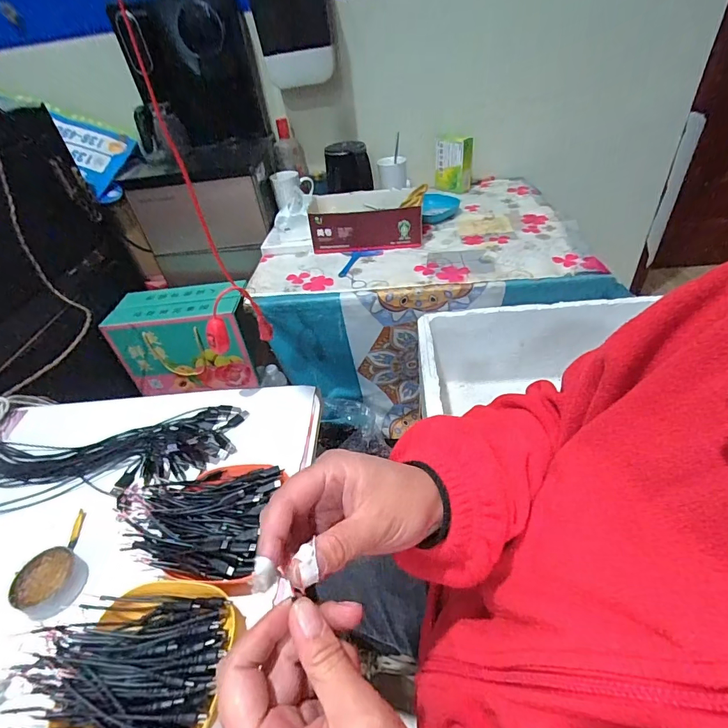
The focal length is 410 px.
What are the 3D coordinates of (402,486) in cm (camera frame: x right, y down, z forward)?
(2.5, 7.9, 26.1)

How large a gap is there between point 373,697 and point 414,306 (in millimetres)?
691

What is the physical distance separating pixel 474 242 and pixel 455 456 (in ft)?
2.38

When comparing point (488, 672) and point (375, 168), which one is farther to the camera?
point (375, 168)

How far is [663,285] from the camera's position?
63.50 inches

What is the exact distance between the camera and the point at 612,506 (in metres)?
0.24

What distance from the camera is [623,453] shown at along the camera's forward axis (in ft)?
0.81

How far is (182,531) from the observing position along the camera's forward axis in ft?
1.41

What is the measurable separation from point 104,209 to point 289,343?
553 millimetres

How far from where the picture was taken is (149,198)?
3.083 ft

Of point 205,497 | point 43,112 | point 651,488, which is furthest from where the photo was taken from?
point 43,112

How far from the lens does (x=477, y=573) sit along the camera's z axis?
28.9 cm

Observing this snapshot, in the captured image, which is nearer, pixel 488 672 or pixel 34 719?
pixel 488 672

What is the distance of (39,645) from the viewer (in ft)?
1.15

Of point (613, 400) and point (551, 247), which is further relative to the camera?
point (551, 247)

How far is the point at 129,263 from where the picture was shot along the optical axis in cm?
104.5

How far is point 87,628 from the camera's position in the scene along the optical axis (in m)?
0.36

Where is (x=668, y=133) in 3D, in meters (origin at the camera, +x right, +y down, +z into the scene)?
(0.891, -0.674, 1.186)

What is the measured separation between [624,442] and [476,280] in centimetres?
58.3

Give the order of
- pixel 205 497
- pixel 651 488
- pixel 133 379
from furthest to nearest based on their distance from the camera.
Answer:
pixel 133 379 > pixel 205 497 > pixel 651 488

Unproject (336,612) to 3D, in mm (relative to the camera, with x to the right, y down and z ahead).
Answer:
(-15, 136, 223)

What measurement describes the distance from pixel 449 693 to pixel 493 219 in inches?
37.28

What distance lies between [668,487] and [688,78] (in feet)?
4.53
